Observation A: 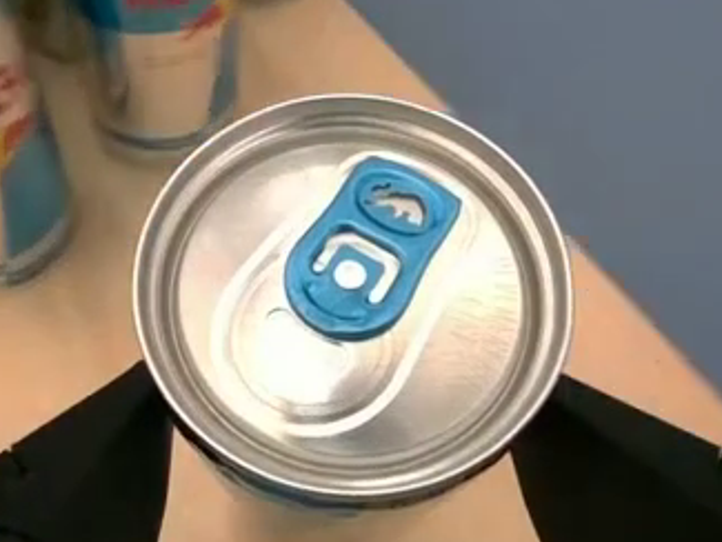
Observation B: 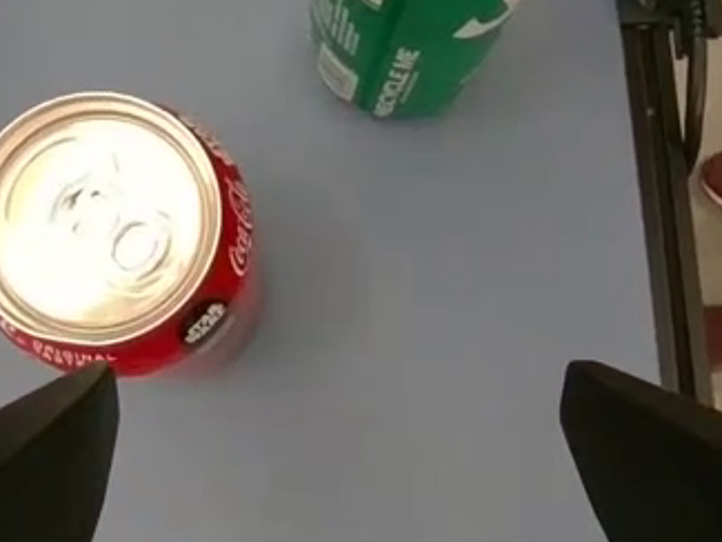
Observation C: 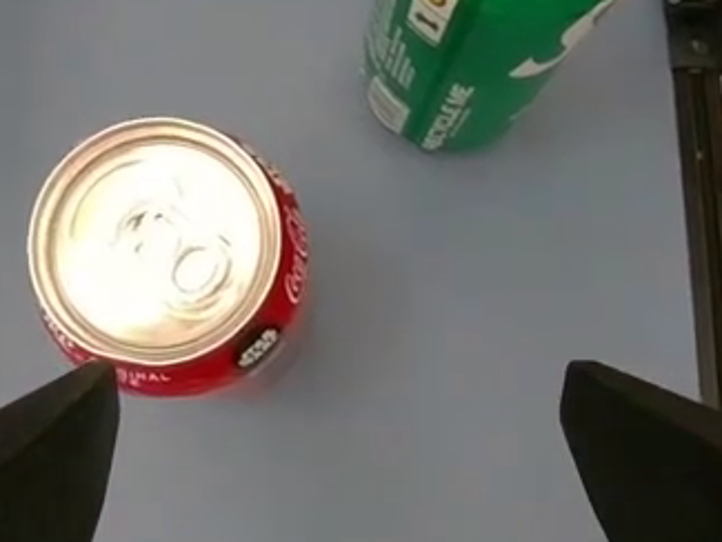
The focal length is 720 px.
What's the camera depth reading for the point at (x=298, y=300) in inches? 6.5
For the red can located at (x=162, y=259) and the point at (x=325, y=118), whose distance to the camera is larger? point at (x=325, y=118)
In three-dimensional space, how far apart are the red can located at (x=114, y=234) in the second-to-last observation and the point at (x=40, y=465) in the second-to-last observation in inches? 2.9
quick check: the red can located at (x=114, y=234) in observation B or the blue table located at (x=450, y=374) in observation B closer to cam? red can
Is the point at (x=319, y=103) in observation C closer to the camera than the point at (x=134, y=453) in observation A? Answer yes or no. No.
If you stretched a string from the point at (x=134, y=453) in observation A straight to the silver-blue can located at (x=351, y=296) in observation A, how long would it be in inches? 1.2
